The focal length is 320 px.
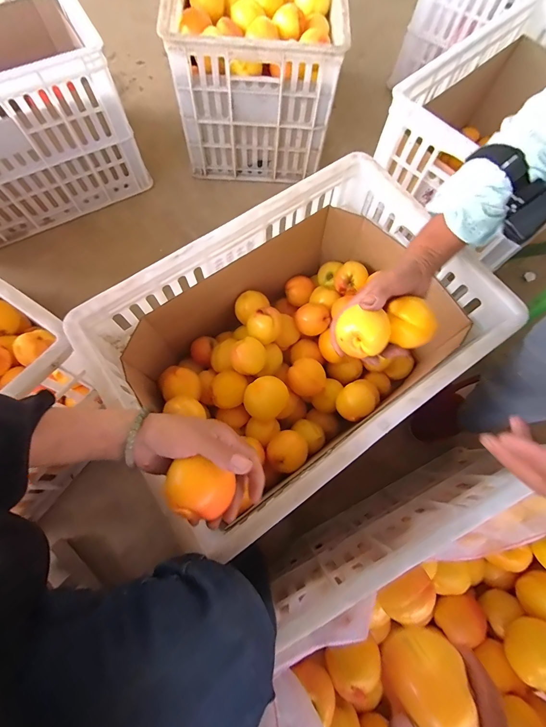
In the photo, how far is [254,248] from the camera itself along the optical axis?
509 mm

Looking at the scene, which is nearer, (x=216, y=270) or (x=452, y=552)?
(x=452, y=552)

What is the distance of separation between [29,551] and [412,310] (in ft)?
1.572

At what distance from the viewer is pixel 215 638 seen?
215mm

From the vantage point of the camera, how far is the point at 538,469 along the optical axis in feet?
0.820

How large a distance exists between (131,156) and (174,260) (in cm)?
50.9

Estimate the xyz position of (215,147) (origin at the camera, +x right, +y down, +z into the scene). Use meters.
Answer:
(-0.138, -0.519, 0.775)

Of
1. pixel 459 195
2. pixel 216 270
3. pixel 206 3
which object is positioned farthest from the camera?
pixel 206 3

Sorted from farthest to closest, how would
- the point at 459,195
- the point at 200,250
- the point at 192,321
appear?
the point at 192,321, the point at 200,250, the point at 459,195

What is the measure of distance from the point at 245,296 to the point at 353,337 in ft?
0.921

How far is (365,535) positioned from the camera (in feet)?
1.595

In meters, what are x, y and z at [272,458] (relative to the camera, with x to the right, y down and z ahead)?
(0.000, 0.148, 0.500)

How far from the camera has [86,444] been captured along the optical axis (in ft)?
0.918

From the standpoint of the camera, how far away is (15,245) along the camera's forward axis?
0.777 m

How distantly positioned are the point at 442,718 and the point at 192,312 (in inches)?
20.65

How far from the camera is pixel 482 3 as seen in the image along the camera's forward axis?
2.400ft

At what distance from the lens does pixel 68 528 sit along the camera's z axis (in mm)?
588

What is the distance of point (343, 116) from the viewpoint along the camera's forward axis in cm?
105.5

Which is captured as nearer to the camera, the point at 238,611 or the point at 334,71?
the point at 238,611

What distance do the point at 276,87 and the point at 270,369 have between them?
1.878 ft

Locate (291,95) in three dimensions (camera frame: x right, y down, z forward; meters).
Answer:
(0.038, -0.552, 0.663)

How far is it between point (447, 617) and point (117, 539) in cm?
55.9

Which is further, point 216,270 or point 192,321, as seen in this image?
point 192,321
